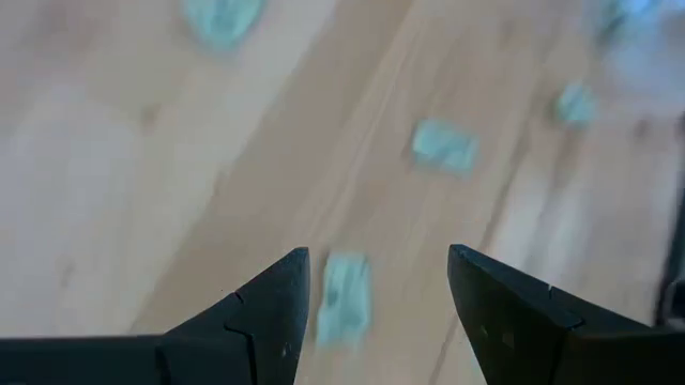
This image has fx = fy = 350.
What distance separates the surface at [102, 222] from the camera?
approximately 178 millimeters
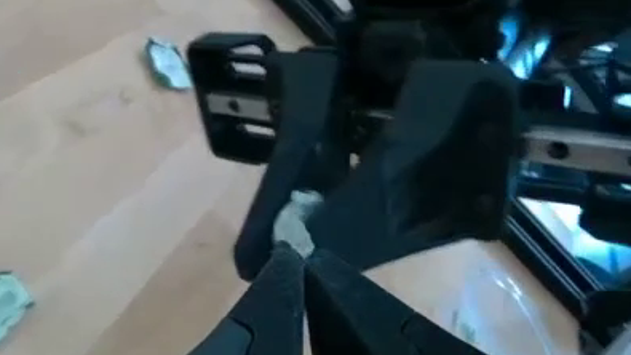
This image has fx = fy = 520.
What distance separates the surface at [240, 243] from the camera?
approximately 135 millimeters
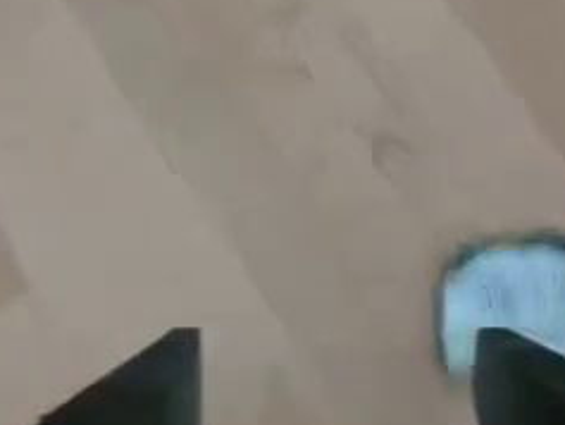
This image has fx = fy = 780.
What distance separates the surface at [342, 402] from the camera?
approximately 192 millimeters
